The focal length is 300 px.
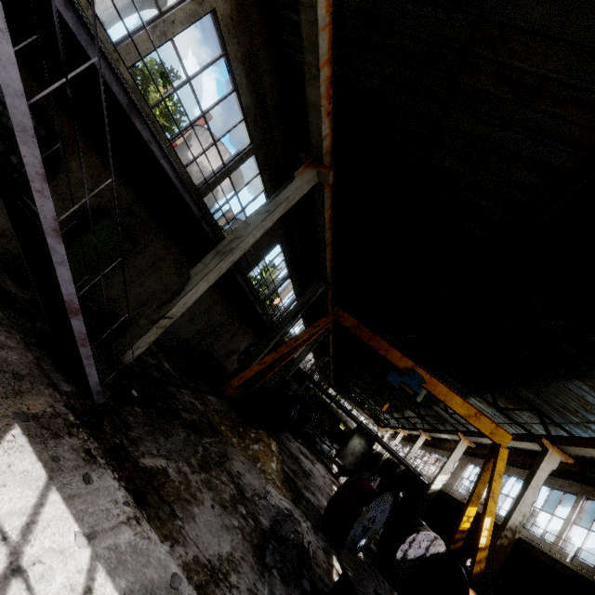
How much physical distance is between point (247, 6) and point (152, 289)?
8808 millimetres

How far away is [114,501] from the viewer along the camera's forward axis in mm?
3641

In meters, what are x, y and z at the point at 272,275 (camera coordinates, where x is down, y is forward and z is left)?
(-2.49, 33.97, 2.81)

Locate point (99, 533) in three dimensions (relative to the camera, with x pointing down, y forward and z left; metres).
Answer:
(2.47, 3.12, 2.08)

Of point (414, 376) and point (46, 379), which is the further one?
point (414, 376)

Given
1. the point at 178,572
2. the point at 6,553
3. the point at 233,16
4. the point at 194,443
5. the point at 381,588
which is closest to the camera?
the point at 6,553

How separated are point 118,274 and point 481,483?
15.9 m

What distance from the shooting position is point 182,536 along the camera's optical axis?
404 cm

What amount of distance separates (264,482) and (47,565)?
657 centimetres

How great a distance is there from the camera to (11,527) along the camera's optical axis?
254cm

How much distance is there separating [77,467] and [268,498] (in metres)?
5.12

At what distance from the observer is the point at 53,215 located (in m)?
2.93

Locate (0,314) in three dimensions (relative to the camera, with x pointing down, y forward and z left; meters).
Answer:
(0.30, 5.13, 5.12)

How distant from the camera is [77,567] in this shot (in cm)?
268

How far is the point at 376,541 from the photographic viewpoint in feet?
42.7

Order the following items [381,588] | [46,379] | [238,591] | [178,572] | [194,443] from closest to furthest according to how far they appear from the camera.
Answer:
1. [178,572]
2. [238,591]
3. [46,379]
4. [381,588]
5. [194,443]

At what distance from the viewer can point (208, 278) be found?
7.96 meters

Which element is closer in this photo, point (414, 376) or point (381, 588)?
point (381, 588)

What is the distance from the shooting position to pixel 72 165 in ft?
22.0

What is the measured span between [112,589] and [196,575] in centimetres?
124

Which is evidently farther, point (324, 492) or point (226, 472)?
point (324, 492)

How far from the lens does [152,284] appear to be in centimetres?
1070

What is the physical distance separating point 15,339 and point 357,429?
1149 centimetres
